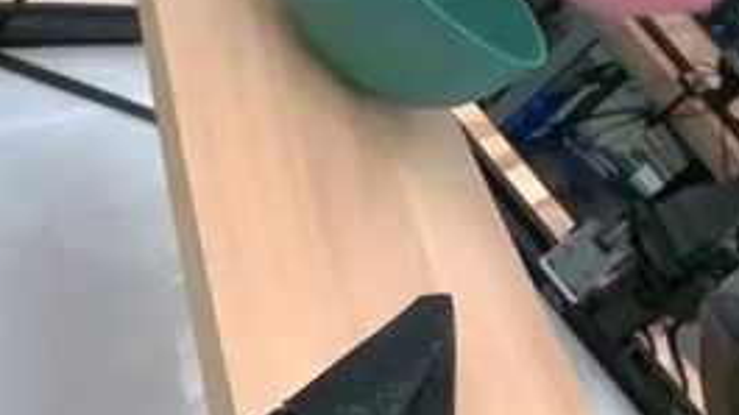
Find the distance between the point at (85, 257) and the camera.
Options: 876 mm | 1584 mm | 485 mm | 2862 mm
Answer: 485 mm
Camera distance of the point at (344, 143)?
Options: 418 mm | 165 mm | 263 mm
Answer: 418 mm
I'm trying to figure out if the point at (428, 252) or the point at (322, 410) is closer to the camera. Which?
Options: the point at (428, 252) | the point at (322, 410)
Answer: the point at (322, 410)
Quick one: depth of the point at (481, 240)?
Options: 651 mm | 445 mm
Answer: 445 mm
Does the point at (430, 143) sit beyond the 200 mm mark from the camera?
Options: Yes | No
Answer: Yes
